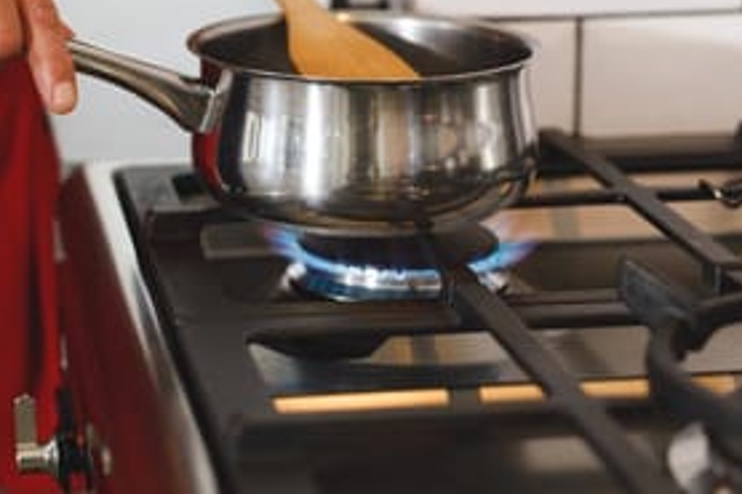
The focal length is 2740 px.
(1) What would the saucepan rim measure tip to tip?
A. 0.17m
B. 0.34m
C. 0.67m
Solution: A. 0.17m
